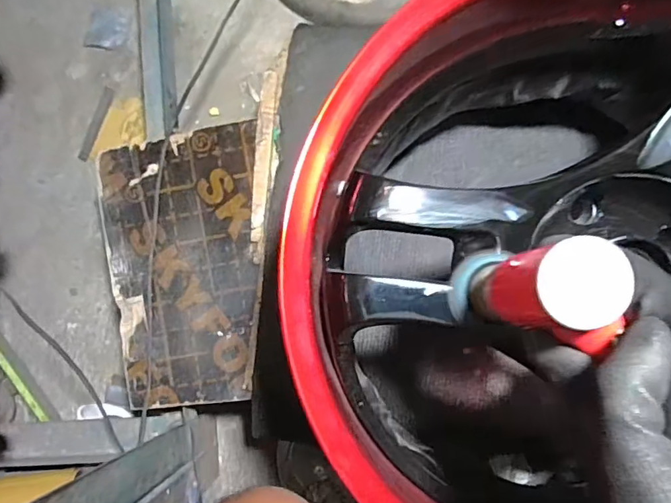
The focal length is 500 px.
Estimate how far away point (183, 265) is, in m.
0.56
